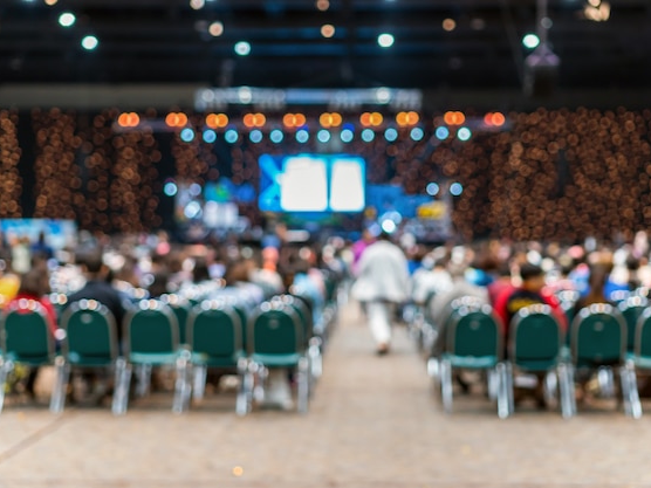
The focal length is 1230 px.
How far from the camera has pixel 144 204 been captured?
33.5m

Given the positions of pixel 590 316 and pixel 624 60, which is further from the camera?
pixel 624 60

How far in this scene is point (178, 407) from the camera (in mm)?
9396

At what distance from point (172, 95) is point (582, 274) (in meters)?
23.5

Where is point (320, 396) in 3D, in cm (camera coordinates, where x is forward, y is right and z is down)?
(1028, -4, 127)

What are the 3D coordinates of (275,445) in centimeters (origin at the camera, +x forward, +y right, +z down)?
(790, -32, 129)

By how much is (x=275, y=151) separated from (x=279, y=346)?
75.0 feet

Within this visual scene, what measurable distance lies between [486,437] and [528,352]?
40.2 inches

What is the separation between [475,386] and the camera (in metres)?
11.0

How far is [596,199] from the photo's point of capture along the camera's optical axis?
32545 millimetres

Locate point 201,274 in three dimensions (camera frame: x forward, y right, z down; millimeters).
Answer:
(10865, -1086, 268)

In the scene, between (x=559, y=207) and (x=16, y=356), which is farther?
(x=559, y=207)

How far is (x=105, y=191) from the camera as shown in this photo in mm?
33664

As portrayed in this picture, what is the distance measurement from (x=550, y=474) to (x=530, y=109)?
88.8 feet

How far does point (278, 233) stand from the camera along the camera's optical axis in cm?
2372

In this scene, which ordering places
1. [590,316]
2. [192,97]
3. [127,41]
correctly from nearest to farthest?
[590,316] < [127,41] < [192,97]

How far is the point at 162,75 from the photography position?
35.5 m

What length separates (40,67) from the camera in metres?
35.7

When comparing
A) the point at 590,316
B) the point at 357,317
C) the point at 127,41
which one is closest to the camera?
the point at 590,316

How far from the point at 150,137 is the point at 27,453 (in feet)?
87.7

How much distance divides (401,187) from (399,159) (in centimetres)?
95

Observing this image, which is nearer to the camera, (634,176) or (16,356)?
(16,356)

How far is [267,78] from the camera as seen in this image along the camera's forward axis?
115ft
